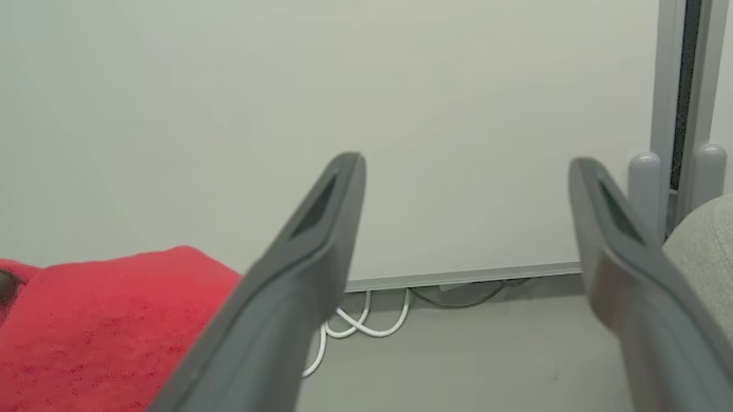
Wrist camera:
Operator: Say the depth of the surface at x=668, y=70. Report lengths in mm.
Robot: 522 mm
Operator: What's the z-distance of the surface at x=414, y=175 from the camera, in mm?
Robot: 646 mm
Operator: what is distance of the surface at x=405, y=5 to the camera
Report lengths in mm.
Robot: 533 mm
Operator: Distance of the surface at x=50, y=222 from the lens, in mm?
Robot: 771 mm
